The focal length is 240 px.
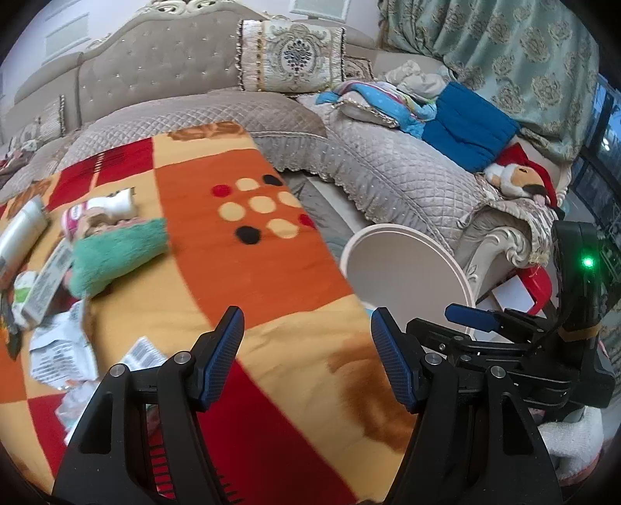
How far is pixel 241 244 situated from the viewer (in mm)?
253

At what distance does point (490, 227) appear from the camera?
526 millimetres

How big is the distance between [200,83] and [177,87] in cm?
14.1

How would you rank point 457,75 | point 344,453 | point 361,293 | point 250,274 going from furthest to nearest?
1. point 457,75
2. point 361,293
3. point 250,274
4. point 344,453

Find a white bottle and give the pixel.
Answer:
(19, 233)

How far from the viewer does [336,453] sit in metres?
0.133

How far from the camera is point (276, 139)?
1.022 metres

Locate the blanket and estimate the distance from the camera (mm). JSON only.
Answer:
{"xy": [248, 253], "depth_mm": 246}

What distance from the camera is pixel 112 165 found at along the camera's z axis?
0.333 meters

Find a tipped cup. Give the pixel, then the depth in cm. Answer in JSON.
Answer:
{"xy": [115, 204], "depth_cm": 21.9}

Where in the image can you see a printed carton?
(47, 284)

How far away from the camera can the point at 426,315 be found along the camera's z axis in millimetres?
462

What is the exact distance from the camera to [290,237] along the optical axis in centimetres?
26.9

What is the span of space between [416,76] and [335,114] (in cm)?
50.8

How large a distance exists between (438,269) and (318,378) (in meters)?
0.361

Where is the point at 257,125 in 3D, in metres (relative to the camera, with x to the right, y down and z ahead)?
(-0.224, -0.572, 0.942)

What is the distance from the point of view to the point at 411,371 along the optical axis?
7.0 centimetres

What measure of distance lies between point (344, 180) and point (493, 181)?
27.36 inches

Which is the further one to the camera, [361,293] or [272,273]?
[361,293]

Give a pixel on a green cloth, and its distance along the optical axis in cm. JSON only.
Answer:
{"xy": [117, 260], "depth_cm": 17.3}

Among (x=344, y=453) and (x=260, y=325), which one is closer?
(x=344, y=453)

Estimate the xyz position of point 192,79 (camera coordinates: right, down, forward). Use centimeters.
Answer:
(-68.4, -103.4, 101.7)
